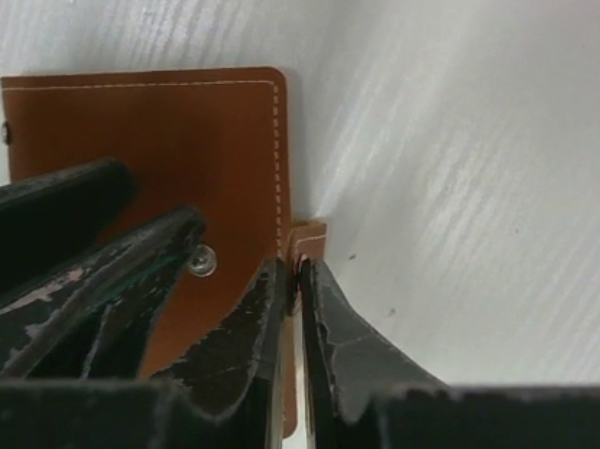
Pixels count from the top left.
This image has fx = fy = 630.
**Is it the point at (422, 256) or the point at (470, 403) that's farther from the camera? Reply in plain English.**
Looks like the point at (422, 256).

**Along the viewing direction, how far away is the point at (372, 218)? Reply in plain English.**
It's roughly 18.0 cm from the lens.

**What distance separates the point at (405, 119) from the camera? Reply in plain English.**
The point at (405, 119) sits about 17.2 cm away.

**Camera-to-point at (97, 85) range? Reply in plain English.**
It's 17.6 cm away.

**Determine the distance from the point at (372, 218) to the point at (470, 403). Reply in plain English.**
About 14.7 cm.

**What distance is the point at (213, 186) from the camera at? Reply in plain English.**
17.6 cm, roughly.

